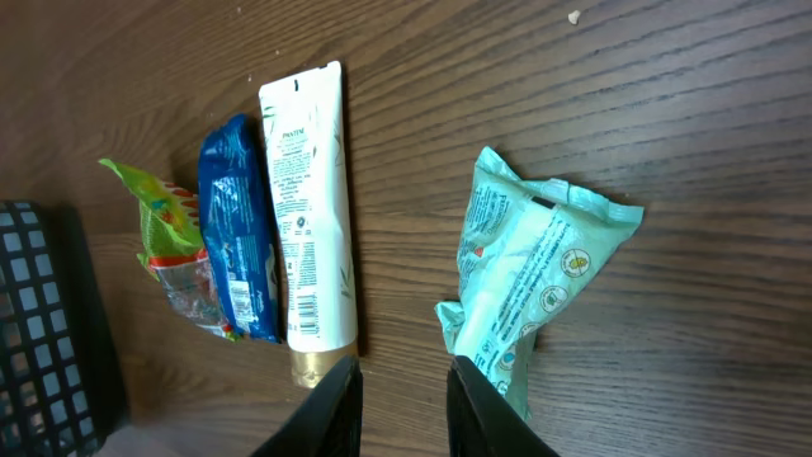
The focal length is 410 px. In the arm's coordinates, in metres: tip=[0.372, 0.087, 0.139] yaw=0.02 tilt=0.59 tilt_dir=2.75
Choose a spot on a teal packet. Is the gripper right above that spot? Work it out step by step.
Teal packet: at (546, 229)
Spot straight below the gripper: (528, 264)
Offset right in the picture ≈ 0.006 m
Offset up in the picture ≈ 0.017 m
Picture right, in the arm's axes = (cos(yaw), sin(yaw)) = (cos(0.02), sin(0.02)) = (1.000, 0.020)
Picture up, in the arm's axes = (-sin(yaw), cos(yaw)) = (-0.020, 1.000)
Move = offset right × picture right + offset up × picture up = 0.006 × (1.000, 0.020) + 0.017 × (-0.020, 1.000) = (0.006, 0.017) m
Target = tip + move = (0.372, 0.087) + (0.006, 0.017) = (0.378, 0.104) m
Length of the move = √(0.006² + 0.017²) = 0.018 m
Lined up (within 0.02 m)? 0.018 < 0.02, so yes
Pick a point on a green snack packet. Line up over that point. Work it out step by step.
Green snack packet: at (173, 258)
Spot straight below the gripper: (528, 264)
Offset right in the picture ≈ -0.283 m
Offset up in the picture ≈ -0.039 m
Picture right, in the arm's axes = (cos(yaw), sin(yaw)) = (cos(0.02), sin(0.02)) = (1.000, 0.020)
Picture up, in the arm's axes = (-sin(yaw), cos(yaw)) = (-0.020, 1.000)
Move = offset right × picture right + offset up × picture up = -0.283 × (1.000, 0.020) + (-0.039) × (-0.020, 1.000) = (-0.282, -0.045) m
Target = tip + move = (0.372, 0.087) + (-0.282, -0.045) = (0.090, 0.042) m
Length of the move = √((-0.282)² + (-0.045)²) = 0.286 m
Lined up to begin with (within 0.02 m)? 0.286 ≥ 0.02, so no
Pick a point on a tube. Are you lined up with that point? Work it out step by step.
Tube: at (300, 100)
Spot straight below the gripper: (528, 264)
Offset right in the picture ≈ -0.168 m
Offset up in the picture ≈ 0.081 m
Picture right, in the arm's axes = (cos(yaw), sin(yaw)) = (cos(0.02), sin(0.02)) = (1.000, 0.020)
Picture up, in the arm's axes = (-sin(yaw), cos(yaw)) = (-0.020, 1.000)
Move = offset right × picture right + offset up × picture up = -0.168 × (1.000, 0.020) + 0.081 × (-0.020, 1.000) = (-0.170, 0.078) m
Target = tip + move = (0.372, 0.087) + (-0.170, 0.078) = (0.202, 0.165) m
Length of the move = √((-0.170)² + 0.078²) = 0.187 m
Lined up (within 0.02 m)? 0.187 ≥ 0.02, so no
